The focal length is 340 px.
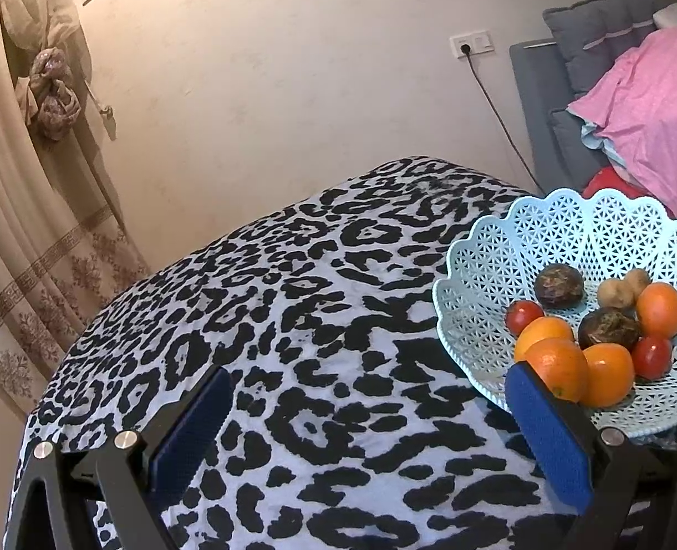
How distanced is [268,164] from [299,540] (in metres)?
1.183

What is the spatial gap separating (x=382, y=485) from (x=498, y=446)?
0.069 metres

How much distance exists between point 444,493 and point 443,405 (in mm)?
59

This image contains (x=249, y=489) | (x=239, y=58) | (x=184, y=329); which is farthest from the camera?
(x=239, y=58)

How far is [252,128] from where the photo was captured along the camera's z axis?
110.6 cm

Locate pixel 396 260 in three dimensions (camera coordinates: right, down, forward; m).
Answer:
(0.058, -0.014, 0.339)

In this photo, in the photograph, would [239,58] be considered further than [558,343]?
Yes

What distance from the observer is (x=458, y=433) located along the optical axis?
0.581 ft

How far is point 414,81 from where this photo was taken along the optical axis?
1079 millimetres

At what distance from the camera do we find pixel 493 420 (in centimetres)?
17.3

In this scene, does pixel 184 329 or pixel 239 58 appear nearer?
pixel 184 329

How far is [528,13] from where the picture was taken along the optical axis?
94.2 centimetres

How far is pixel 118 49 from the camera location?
2.847 feet

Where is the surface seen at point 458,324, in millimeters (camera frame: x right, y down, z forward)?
(74, 31, 201)

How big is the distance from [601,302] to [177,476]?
0.815 ft

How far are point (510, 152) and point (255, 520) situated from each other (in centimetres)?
146.6

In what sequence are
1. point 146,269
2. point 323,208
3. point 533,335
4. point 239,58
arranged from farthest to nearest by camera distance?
point 146,269, point 239,58, point 323,208, point 533,335

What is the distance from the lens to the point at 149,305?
48.5 centimetres

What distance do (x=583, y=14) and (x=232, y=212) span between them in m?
1.579

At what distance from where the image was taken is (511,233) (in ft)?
0.812

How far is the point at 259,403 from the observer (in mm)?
256

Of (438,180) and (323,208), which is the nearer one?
(438,180)

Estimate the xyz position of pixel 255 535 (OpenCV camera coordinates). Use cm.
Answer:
(-5.6, 16.2, 16.3)
